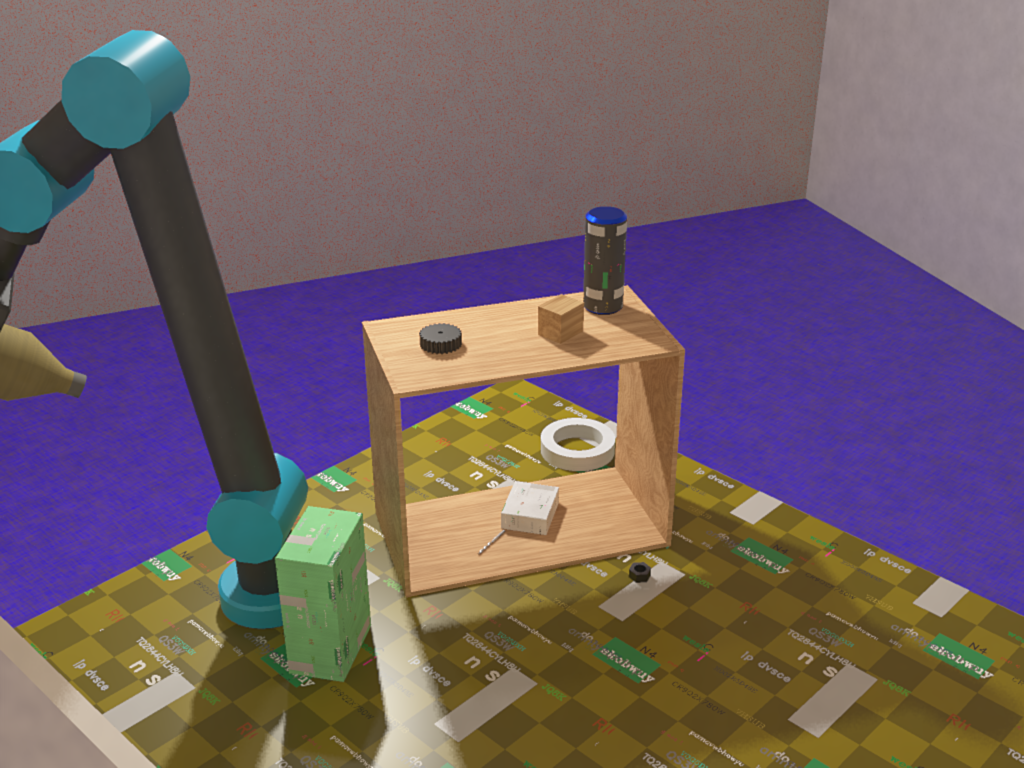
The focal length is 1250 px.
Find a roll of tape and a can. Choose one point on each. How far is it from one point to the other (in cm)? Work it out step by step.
Roll of tape: pixel (577, 457), depth: about 185.6 cm
Can: pixel (604, 260), depth: about 159.8 cm
Difference across the image: about 26.7 cm
Depth difference = 185.6 - 159.8 = 25.8 cm
Straight-line distance = sqrt(difference across the image^2 + depth difference^2) = sqrt(26.7^2 + 25.8^2) = 37.1 cm
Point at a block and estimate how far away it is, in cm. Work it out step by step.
Position in the image: (560, 318)
Edges: (561, 295), (561, 343)
Apparent size = 343 - 295 = 48 px
Physical size: about 6.4 cm
Depth = focal length * physical size / apparent size = 1250 * 6.4 / 48 = 166.7 cm
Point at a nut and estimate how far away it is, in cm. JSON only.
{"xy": [639, 572], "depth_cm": 163.6}
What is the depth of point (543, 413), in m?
2.012
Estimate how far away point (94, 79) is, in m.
1.242
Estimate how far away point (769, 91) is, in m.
4.598
